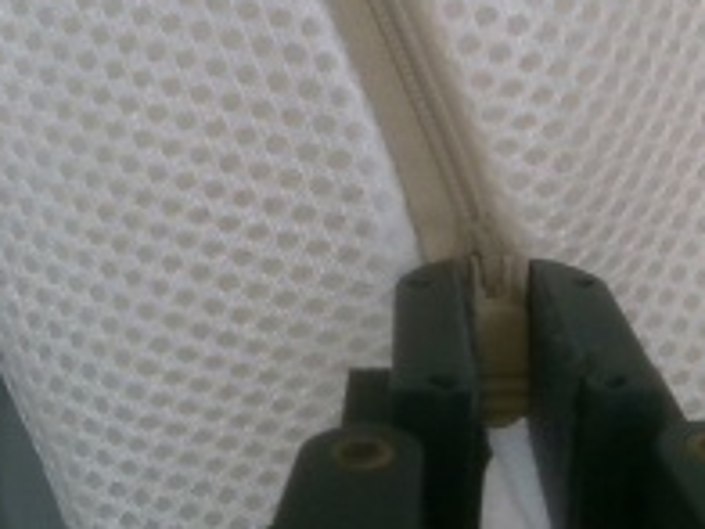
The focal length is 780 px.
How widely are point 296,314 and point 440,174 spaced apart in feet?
0.087

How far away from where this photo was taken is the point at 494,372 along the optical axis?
0.316 ft

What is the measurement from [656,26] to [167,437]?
8.9 centimetres

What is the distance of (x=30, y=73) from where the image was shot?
0.106 metres

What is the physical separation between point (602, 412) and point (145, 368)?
0.064 m

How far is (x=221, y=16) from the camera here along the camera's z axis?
0.098 m

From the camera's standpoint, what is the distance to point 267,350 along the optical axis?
0.107 m

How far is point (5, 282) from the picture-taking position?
0.116 metres

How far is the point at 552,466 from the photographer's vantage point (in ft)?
0.269

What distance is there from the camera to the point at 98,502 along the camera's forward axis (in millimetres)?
122

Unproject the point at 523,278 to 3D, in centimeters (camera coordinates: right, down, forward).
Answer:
(2.2, 0.2, 9.9)

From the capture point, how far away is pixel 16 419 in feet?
0.703

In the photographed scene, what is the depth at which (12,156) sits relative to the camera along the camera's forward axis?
4.31 inches

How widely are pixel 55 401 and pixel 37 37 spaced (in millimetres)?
51

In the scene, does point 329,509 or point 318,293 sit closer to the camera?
point 329,509

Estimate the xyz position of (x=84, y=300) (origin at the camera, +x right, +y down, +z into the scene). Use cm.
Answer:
(-3.6, 0.5, 10.9)

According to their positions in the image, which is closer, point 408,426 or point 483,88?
point 408,426

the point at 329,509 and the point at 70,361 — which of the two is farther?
the point at 70,361

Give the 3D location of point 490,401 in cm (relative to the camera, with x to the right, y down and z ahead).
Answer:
(1.7, 1.7, 9.6)

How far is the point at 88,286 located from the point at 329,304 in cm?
3.3
